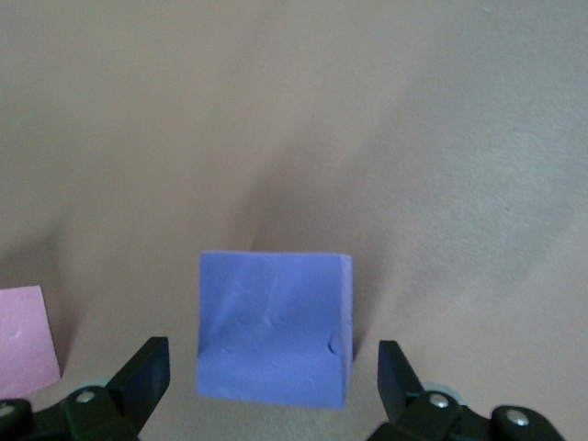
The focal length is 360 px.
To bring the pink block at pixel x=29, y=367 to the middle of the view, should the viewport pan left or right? left
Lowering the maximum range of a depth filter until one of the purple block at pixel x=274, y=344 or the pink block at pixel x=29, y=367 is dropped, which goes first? the pink block
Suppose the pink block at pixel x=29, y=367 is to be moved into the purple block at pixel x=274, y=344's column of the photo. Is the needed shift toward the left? no
